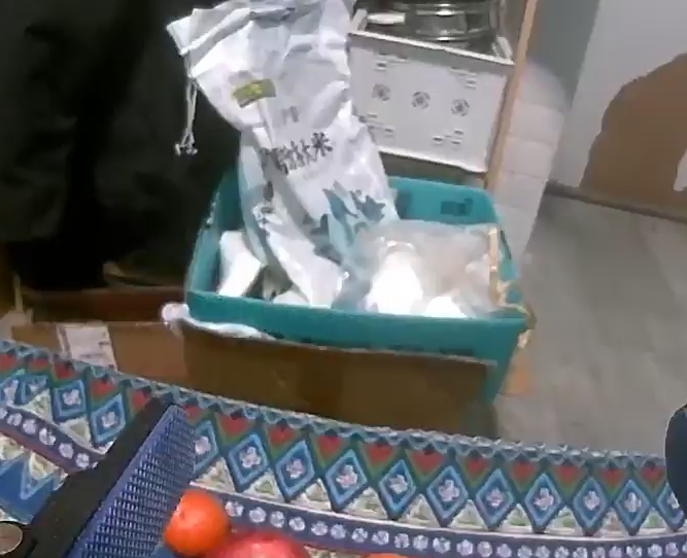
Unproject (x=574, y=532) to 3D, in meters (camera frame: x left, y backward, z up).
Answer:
(-0.162, -0.416, -0.188)

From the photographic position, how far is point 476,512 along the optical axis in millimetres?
426

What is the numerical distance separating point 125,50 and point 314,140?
0.25 m

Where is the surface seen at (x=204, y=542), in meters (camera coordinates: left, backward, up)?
(0.089, -0.363, -0.161)

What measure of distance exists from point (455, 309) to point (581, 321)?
2.419 feet

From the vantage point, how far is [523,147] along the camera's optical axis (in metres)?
1.19

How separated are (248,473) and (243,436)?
2.9 cm

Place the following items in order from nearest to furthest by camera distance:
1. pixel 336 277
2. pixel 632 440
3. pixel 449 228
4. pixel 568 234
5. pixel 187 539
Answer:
pixel 187 539, pixel 449 228, pixel 336 277, pixel 632 440, pixel 568 234

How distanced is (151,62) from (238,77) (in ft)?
0.48

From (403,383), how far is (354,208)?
20.6cm

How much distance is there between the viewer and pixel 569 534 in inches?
16.33

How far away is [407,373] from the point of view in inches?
26.41

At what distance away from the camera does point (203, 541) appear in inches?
14.28

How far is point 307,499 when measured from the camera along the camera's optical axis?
0.43 meters

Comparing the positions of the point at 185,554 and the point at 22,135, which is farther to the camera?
the point at 22,135

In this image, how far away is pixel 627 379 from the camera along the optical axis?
114.1cm

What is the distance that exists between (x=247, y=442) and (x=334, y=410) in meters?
0.26

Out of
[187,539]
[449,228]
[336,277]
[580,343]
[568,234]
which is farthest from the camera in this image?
[568,234]

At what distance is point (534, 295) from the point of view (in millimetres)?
1350

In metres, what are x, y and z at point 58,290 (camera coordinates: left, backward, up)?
(0.446, -0.921, -0.023)

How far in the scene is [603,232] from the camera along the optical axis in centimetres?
161.9

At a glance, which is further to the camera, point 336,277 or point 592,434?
point 592,434

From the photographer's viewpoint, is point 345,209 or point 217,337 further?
point 345,209
